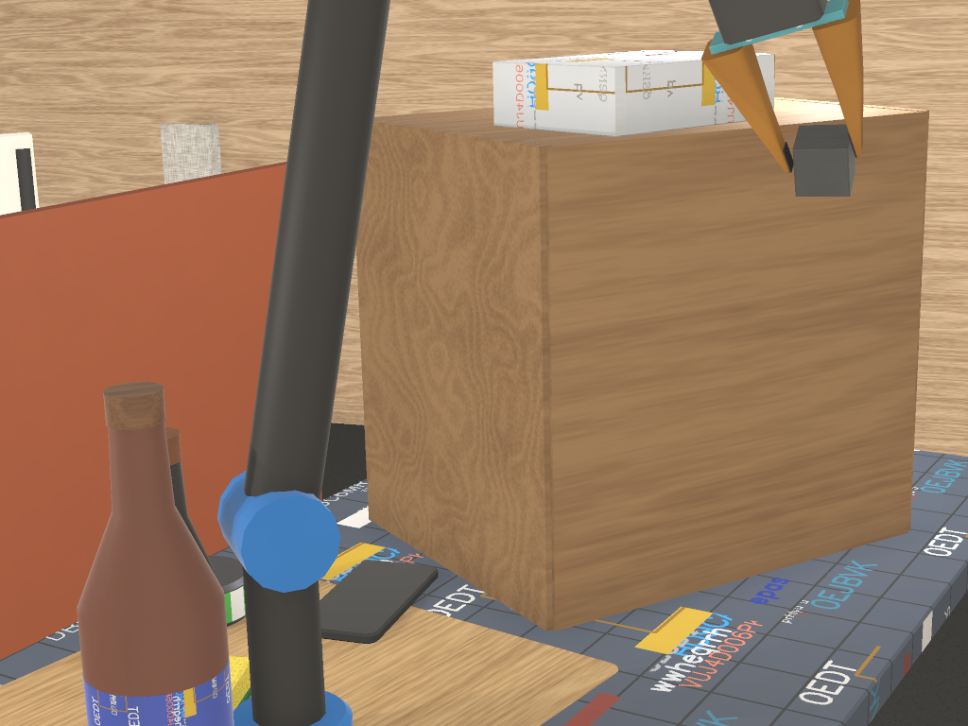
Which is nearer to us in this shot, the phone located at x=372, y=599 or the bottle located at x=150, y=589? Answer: The bottle.
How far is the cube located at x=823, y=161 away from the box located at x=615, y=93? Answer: 18.6 cm.
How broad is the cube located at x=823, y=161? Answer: 4.0 cm.
